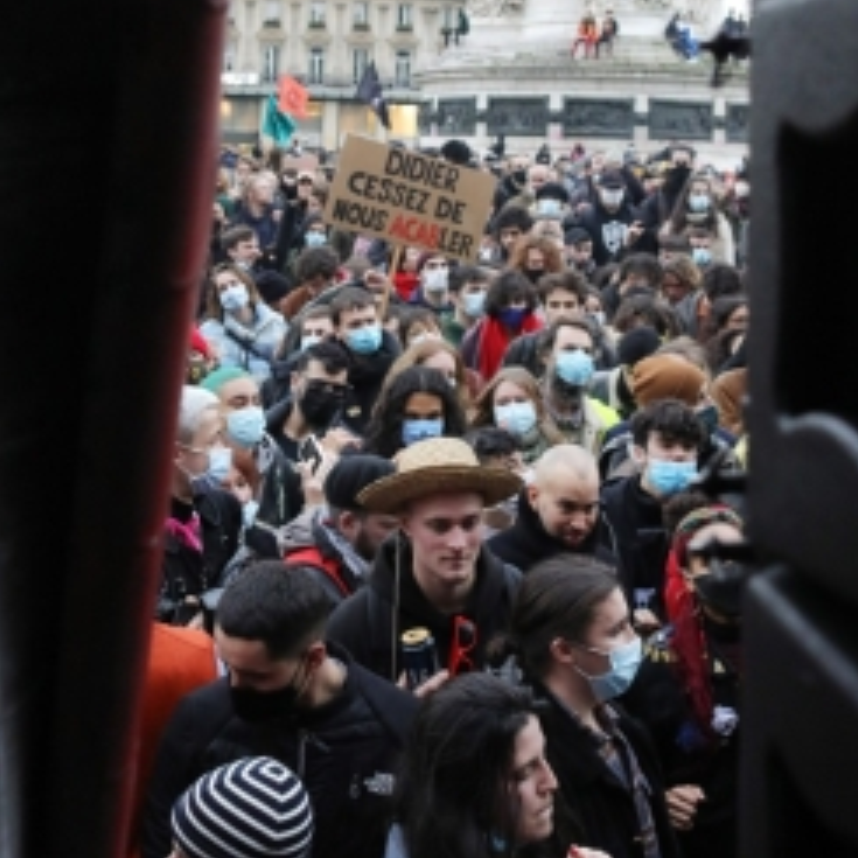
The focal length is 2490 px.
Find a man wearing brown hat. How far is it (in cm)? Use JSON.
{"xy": [432, 565], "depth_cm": 494.8}
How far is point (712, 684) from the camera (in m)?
4.714
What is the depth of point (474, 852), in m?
3.846
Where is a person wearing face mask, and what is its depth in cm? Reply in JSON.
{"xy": [600, 740], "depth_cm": 427.1}
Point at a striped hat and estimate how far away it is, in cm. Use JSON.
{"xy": [246, 824], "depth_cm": 360.2}
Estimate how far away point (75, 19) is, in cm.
247.9
